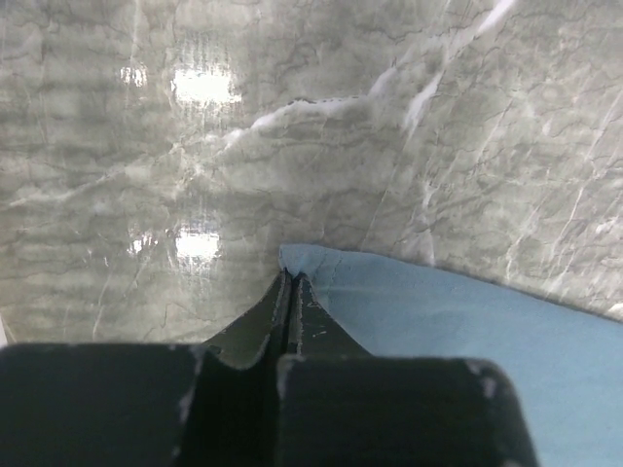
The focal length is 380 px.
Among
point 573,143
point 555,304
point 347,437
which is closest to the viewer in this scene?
point 347,437

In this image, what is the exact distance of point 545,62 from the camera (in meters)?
0.131

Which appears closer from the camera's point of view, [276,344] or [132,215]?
[276,344]

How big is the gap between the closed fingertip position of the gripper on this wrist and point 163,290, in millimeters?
52

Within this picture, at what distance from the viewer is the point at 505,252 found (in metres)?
0.158

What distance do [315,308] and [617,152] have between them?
5.33 inches

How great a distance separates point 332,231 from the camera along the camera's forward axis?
147 mm

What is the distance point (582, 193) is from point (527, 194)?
0.94 inches

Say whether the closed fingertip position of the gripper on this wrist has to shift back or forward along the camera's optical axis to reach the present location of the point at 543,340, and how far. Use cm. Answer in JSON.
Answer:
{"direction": "forward", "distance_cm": 2.7}

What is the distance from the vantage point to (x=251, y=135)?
0.431ft

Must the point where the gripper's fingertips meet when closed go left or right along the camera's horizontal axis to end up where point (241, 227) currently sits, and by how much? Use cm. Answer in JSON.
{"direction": "left", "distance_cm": 2.0}

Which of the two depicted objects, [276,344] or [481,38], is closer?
[276,344]

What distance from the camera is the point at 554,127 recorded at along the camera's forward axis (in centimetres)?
14.0

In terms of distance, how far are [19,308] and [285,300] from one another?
11.2 cm

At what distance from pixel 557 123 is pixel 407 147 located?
0.057 meters

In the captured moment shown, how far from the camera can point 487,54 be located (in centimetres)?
12.9

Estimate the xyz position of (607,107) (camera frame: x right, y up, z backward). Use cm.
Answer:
(11.0, 4.7, -13.9)

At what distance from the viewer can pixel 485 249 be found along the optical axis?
0.157 meters

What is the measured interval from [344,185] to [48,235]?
0.360ft

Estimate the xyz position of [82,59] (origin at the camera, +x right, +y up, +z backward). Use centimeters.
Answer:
(-7.1, 5.5, -11.8)

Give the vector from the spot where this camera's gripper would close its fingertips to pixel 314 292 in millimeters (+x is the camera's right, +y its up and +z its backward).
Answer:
(8, -6, -8)

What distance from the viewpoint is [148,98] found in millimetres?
124

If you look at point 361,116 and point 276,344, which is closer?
point 276,344

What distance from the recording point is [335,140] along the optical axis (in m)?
0.135

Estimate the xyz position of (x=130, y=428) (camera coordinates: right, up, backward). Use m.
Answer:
(-0.014, -0.015, -0.030)

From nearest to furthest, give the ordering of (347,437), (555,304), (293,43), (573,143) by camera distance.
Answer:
1. (347,437)
2. (293,43)
3. (573,143)
4. (555,304)

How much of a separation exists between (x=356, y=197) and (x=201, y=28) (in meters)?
0.076
